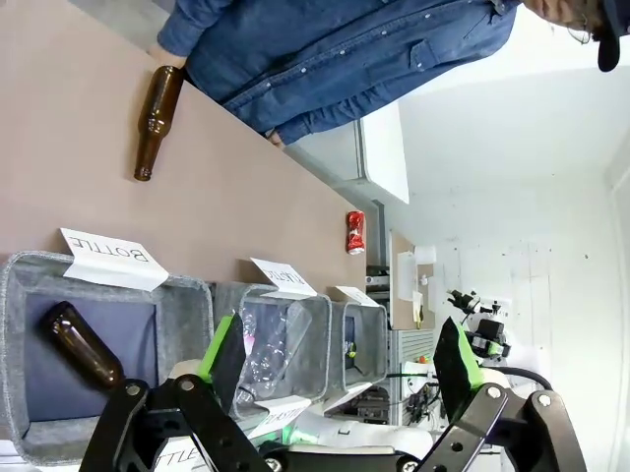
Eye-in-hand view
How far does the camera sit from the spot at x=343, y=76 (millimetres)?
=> 628
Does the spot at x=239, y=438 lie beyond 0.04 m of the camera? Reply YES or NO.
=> YES
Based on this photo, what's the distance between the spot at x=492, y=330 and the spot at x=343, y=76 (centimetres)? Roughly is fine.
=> 62
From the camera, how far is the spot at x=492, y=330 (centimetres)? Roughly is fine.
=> 71
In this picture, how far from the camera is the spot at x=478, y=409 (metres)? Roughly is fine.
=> 0.09
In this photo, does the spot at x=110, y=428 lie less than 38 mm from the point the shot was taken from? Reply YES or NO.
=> NO
